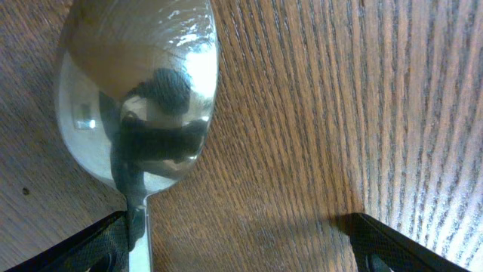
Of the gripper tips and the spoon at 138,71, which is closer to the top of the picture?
the spoon at 138,71
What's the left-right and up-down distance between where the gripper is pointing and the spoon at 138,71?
2.8 centimetres left and 5.9 centimetres up
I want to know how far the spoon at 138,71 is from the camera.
~6.7 centimetres
